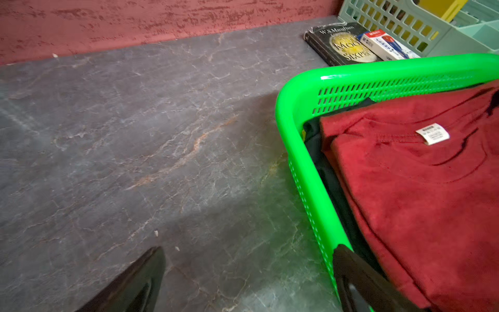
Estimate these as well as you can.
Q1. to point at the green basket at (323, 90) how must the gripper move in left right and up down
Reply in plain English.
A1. Slide 3.4 in right and 2.3 in up.

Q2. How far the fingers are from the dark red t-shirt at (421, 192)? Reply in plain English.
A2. roughly 7.5 in

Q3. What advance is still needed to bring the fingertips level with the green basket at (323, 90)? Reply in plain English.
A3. I'd say 5.8 in.

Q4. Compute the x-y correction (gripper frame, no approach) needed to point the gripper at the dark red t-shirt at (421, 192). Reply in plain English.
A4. Move the gripper 6.8 in right and 0.8 in down.

